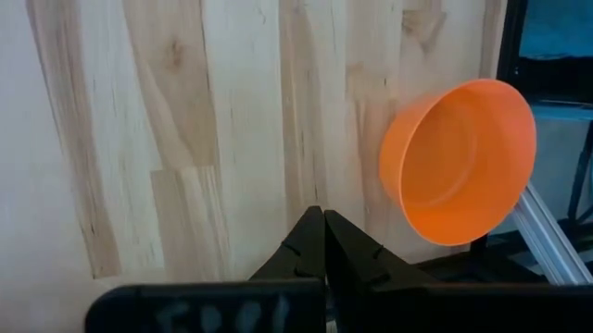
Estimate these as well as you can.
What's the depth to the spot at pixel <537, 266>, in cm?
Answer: 23.9 cm
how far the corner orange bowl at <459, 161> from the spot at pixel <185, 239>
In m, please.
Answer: 0.227 m
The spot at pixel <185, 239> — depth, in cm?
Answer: 21.1 cm
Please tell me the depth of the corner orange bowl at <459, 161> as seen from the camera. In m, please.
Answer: 0.254 m
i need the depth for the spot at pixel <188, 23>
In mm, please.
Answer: 178 mm
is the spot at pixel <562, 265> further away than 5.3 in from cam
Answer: yes
